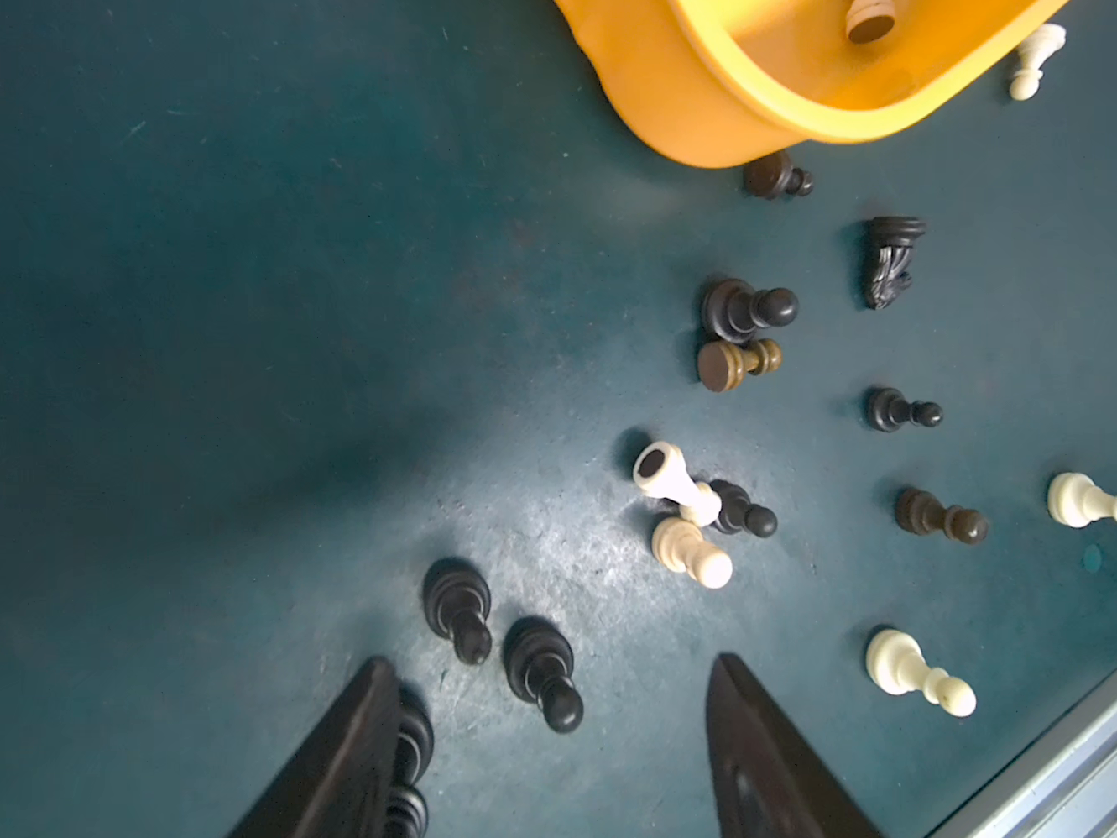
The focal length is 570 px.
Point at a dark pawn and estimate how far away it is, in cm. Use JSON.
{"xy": [536, 648], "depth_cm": 16.6}
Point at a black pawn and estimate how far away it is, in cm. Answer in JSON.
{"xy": [452, 589], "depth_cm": 15.9}
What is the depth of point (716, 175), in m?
0.191
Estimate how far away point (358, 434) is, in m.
0.159
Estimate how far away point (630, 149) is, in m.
0.182
